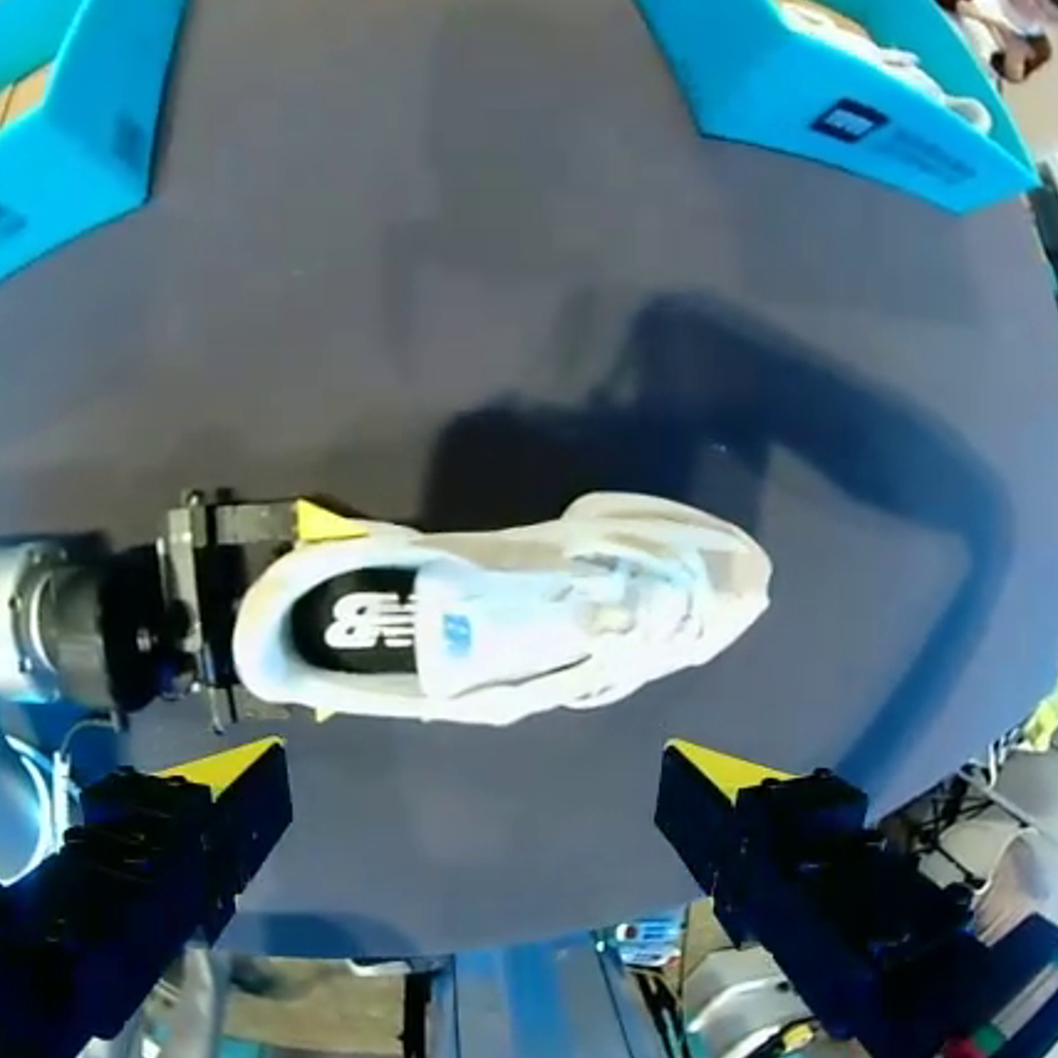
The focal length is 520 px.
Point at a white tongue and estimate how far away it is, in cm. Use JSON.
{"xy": [486, 630], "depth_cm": 22.4}
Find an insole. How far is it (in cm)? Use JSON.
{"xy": [355, 618], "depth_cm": 27.1}
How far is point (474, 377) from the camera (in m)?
0.29
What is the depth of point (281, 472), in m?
0.29
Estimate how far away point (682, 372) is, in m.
0.30
